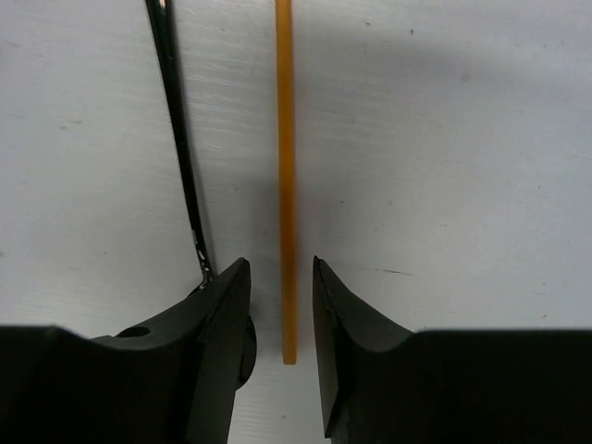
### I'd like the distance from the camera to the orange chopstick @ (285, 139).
Its depth is about 12.9 centimeters.

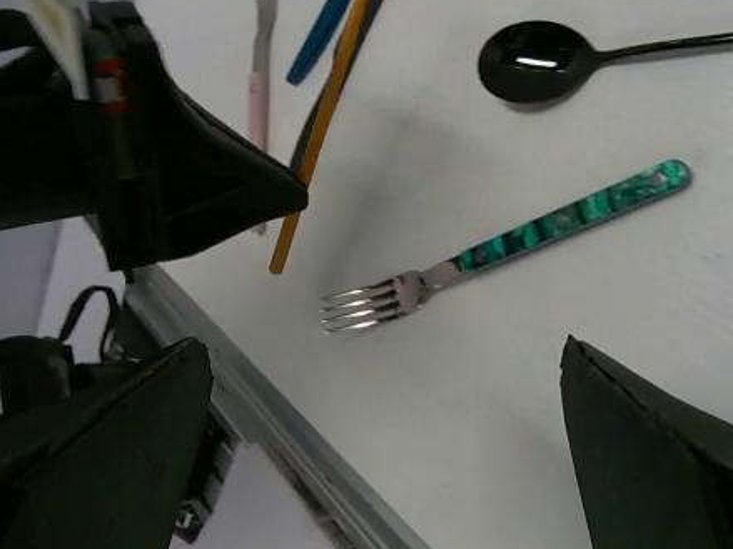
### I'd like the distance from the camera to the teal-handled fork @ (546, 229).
Its depth is about 29.3 centimeters.

